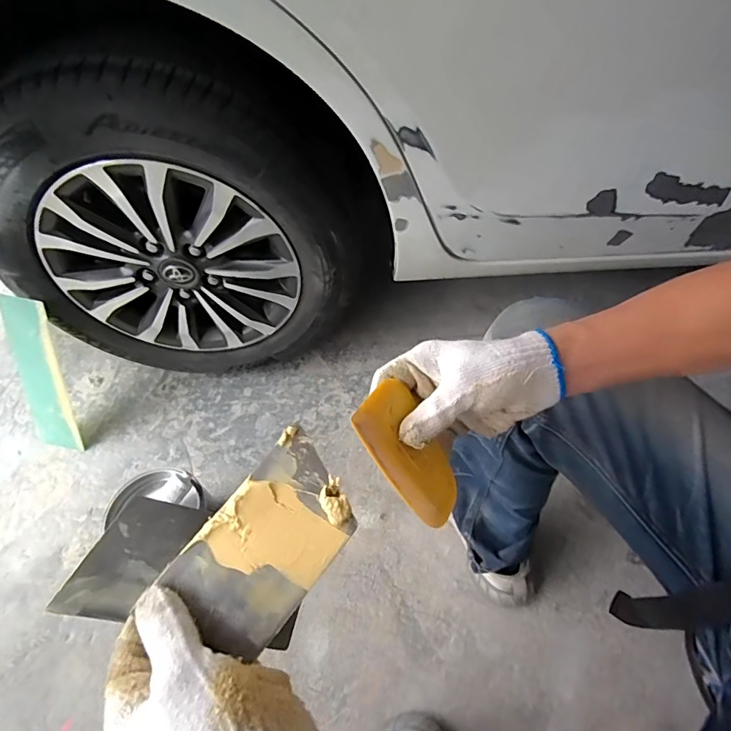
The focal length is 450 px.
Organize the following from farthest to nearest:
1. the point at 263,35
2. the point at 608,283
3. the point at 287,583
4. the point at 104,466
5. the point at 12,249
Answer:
the point at 608,283 → the point at 104,466 → the point at 12,249 → the point at 263,35 → the point at 287,583

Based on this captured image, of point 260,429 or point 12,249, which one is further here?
point 260,429

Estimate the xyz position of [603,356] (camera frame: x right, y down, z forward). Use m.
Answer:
(0.178, -0.007, 0.340)

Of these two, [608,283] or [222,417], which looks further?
[608,283]

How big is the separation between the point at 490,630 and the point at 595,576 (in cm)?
19.2

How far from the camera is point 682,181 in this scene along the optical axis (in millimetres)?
627

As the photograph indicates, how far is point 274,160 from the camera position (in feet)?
1.99

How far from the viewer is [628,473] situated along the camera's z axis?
1.428 ft

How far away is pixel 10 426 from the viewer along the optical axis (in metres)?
0.94

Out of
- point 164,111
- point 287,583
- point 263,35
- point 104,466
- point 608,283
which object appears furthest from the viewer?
point 608,283

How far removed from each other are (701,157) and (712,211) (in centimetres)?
9.4

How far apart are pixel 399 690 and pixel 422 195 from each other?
0.72m

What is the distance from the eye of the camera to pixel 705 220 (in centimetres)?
68.3

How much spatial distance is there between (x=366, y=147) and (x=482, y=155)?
0.15 meters

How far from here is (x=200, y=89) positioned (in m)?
0.55

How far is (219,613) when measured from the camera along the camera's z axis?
26.6 cm

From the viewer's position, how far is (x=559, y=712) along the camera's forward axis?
64.3 cm

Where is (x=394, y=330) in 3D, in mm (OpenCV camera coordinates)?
(69, -82, 1063)

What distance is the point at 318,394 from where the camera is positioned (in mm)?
968

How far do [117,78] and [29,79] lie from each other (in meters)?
0.09

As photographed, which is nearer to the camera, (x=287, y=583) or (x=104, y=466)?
(x=287, y=583)

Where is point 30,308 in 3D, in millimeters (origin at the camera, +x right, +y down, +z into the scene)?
(-581, -98, 786)

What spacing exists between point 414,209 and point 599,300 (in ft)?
2.21
